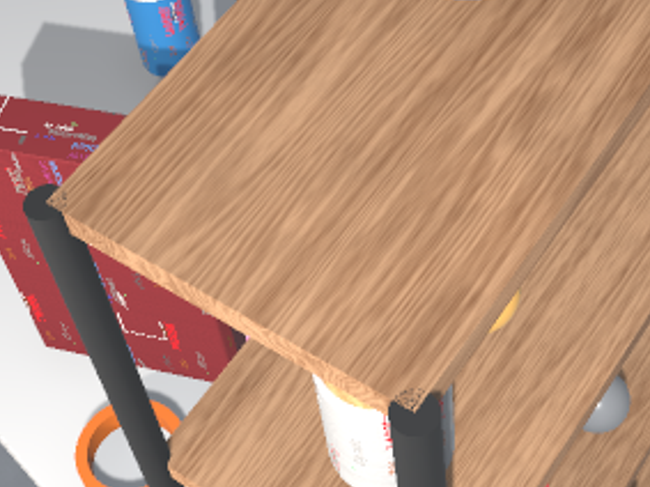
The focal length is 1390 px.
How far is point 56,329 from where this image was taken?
124.4 cm

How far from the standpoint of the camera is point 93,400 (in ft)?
4.080

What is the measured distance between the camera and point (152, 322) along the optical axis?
1180mm

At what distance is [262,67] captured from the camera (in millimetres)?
558

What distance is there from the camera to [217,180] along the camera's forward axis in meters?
0.527

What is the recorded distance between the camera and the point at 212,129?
1.776 feet

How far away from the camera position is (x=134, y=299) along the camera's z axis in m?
1.156

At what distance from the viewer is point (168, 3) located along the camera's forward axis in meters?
1.371
